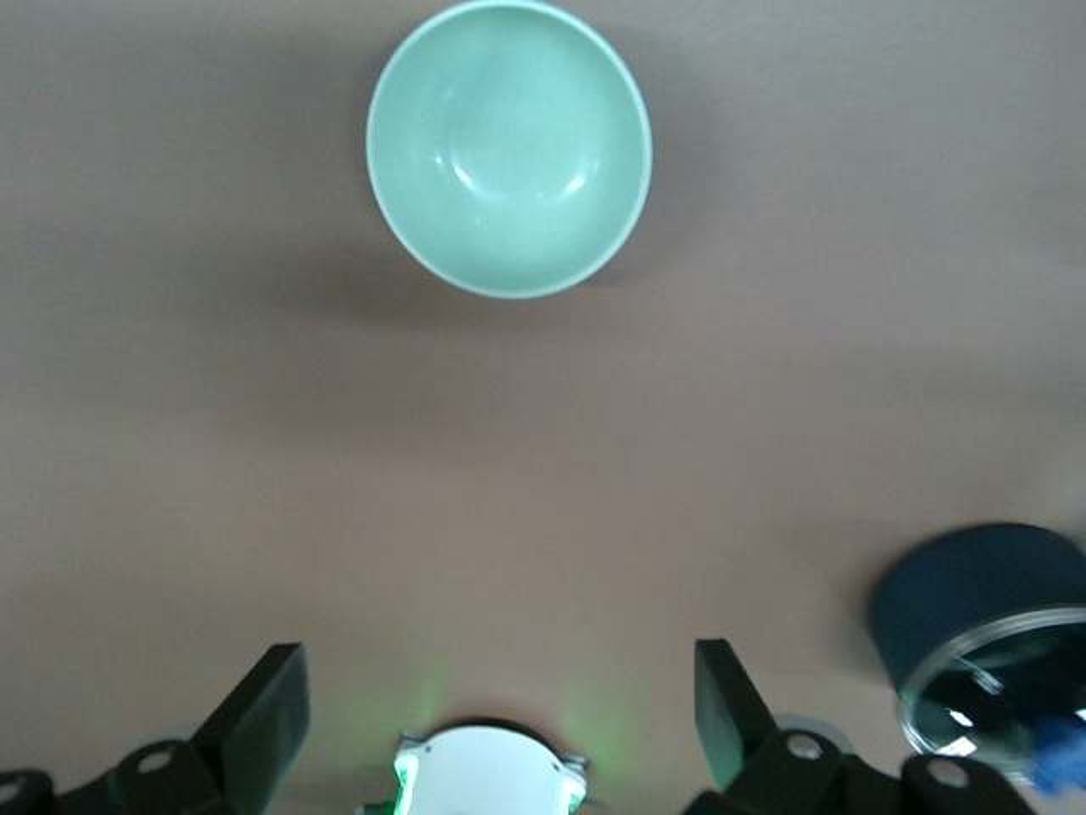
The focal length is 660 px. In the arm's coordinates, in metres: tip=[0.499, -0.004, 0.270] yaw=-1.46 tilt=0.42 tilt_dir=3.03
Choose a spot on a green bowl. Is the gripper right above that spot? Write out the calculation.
Green bowl: at (511, 140)
Spot straight below the gripper: (566, 290)
Error right in the image ≈ -0.029 m
Error up in the image ≈ 0.085 m
Image right, in the arm's axes = (cos(yaw), sin(yaw)) = (cos(-1.46), sin(-1.46)) = (0.111, -0.994)
Image up, in the arm's axes = (-sin(yaw), cos(yaw)) = (0.994, 0.111)
Move = error right × image right + error up × image up = -0.029 × (0.111, -0.994) + 0.085 × (0.994, 0.111) = (0.081, 0.038) m
Goal = tip + move = (0.499, -0.004) + (0.081, 0.038) = (0.580, 0.034) m
Length of the move = √(0.081² + 0.038²) = 0.089 m
Lined up (within 0.02 m)? 0.089 ≥ 0.02, so no
